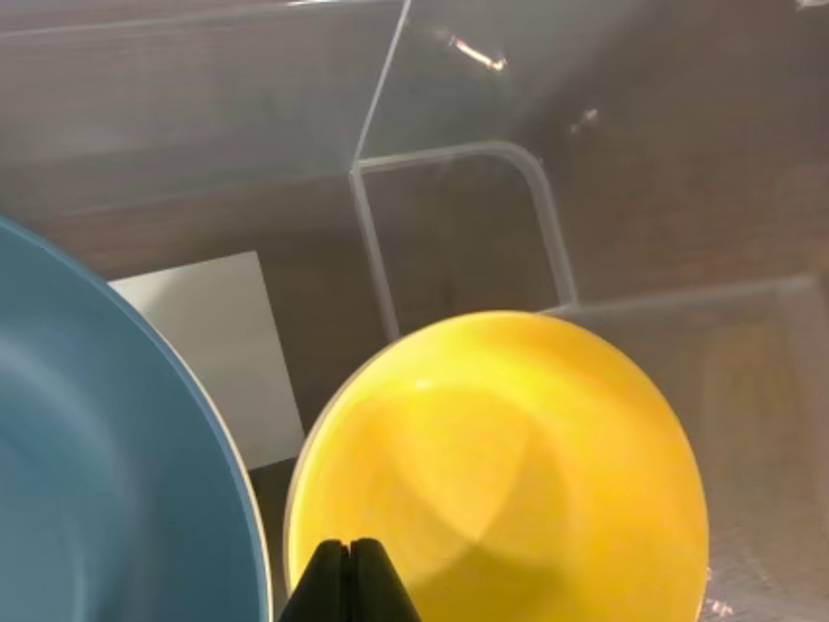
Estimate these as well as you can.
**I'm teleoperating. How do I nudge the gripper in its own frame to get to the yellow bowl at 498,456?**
1.9 inches right / 1.9 inches down / 3.9 inches forward

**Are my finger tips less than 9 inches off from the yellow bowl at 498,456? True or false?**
true

